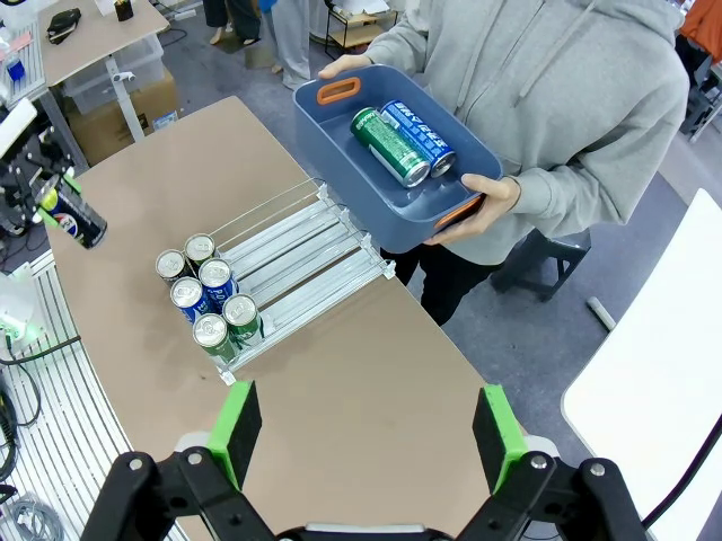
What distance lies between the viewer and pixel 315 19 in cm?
221.1

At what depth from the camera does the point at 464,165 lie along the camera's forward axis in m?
0.590

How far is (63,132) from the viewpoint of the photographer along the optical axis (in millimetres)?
1429

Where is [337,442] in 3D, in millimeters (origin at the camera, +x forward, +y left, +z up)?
(646, 37, -273)

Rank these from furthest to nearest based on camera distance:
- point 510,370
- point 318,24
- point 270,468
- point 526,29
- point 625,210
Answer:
point 318,24 → point 510,370 → point 270,468 → point 625,210 → point 526,29

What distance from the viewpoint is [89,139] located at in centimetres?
165.4

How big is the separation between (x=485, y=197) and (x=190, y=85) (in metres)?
2.375

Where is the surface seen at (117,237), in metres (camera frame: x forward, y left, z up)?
(0.767, 0.522, 0.093)

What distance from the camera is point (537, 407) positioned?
162.4 centimetres

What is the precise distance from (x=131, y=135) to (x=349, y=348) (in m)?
1.828

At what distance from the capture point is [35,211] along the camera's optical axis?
407 millimetres

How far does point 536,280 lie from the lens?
182.8 centimetres

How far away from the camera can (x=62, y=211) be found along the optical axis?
0.436 m

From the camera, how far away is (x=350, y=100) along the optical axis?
624 millimetres

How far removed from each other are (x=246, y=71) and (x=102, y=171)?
1.815 meters

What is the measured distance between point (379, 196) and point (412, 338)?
0.327 meters

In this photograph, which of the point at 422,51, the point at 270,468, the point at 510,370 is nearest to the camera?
the point at 270,468

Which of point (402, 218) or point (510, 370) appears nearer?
point (402, 218)

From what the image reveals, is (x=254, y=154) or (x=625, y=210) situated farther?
(x=254, y=154)

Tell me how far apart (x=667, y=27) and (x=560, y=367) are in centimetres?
164.6

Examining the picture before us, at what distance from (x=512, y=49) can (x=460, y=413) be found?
60.6 centimetres

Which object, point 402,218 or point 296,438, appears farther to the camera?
point 296,438

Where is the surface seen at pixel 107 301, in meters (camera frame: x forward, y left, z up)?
(0.704, 0.504, -0.043)
